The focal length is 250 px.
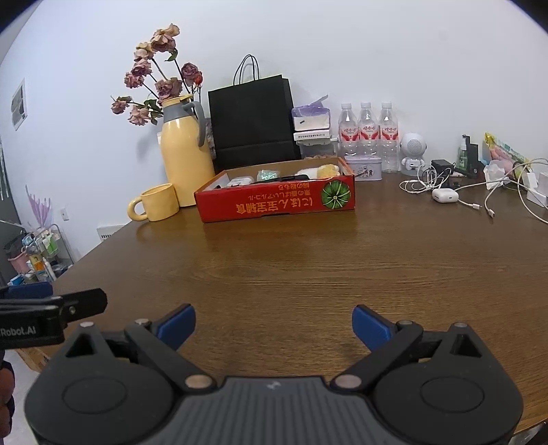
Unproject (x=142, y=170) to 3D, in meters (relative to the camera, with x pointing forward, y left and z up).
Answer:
(0.967, 0.577, 0.321)

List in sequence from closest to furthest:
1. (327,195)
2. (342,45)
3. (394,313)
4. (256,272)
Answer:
(394,313) < (256,272) < (327,195) < (342,45)

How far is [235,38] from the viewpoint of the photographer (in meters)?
0.626

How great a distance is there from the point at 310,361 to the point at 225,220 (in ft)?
1.238

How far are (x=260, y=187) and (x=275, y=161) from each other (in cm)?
27.3

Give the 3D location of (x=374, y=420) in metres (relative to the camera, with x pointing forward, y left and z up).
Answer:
(0.041, -0.020, -0.037)

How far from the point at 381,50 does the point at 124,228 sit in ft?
2.993

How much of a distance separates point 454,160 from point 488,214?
0.380 m

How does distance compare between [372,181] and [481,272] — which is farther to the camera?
[372,181]

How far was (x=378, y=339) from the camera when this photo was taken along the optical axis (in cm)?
10.1

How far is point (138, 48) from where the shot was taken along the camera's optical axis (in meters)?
0.502

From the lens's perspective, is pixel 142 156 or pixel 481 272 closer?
pixel 481 272

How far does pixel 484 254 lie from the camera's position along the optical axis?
0.280 metres

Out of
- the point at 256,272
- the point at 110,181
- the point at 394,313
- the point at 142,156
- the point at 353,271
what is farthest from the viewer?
the point at 110,181

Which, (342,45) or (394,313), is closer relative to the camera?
(394,313)

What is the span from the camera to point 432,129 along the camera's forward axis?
2.067 feet

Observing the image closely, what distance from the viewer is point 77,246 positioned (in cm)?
137.4

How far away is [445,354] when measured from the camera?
0.060m

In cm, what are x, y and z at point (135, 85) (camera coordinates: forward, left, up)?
(60.7, 45.0, 51.1)

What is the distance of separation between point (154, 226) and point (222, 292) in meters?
0.368

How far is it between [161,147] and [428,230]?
2.161 feet

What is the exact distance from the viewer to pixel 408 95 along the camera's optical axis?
60.2 cm

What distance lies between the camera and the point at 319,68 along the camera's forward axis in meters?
0.633
